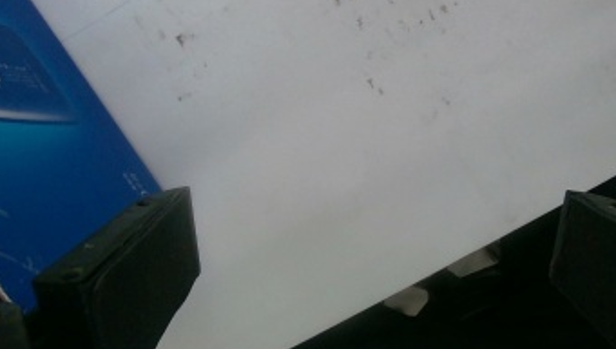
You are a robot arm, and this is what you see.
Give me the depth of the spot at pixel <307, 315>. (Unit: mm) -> It's 331 mm away.
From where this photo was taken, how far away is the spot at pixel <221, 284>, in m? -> I'd estimate 0.329 m.
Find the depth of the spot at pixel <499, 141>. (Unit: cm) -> I'd estimate 30.2 cm.
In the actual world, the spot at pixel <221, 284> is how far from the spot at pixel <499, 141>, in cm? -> That's roughly 25.2 cm.
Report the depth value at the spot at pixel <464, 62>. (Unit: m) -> It's 0.292 m away.
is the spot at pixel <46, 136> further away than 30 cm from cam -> nope
